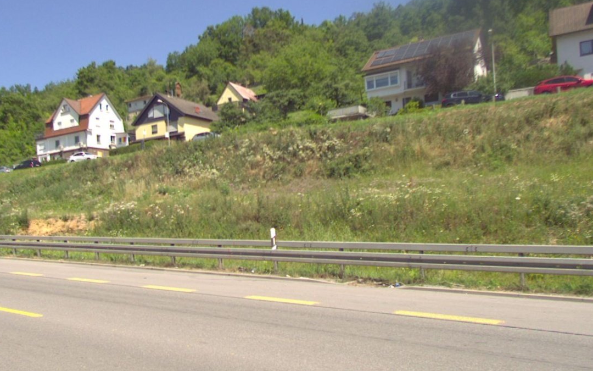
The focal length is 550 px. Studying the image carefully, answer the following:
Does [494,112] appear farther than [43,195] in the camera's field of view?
No

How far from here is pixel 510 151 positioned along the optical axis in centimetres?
3359

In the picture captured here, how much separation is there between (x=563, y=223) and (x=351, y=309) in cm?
903

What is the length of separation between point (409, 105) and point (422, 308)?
162 feet

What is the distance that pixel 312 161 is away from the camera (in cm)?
3893

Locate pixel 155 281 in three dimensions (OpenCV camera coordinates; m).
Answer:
(-3.59, 2.39, 13.57)

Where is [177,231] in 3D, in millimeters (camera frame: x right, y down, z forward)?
(-5049, 1871, 22657)

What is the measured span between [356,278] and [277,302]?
386 cm

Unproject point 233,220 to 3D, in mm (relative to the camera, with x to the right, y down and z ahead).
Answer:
(-2470, 1335, 21280)

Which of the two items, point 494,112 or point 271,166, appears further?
point 271,166

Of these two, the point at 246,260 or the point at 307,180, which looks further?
the point at 307,180

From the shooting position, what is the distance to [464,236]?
16.5 metres

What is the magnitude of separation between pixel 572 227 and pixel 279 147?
1077 inches

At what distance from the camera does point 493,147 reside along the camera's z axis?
3473cm

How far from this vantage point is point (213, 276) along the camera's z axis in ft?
48.9

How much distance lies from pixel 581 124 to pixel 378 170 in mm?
11074

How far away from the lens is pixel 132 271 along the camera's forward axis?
16.5 metres

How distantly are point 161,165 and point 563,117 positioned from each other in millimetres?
27737

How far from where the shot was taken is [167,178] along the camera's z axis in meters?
41.8

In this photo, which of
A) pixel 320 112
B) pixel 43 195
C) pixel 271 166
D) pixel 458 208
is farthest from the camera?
pixel 320 112

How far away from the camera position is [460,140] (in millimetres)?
36696

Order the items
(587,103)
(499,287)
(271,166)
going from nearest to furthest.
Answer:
(499,287) < (587,103) < (271,166)

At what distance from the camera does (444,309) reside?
933cm
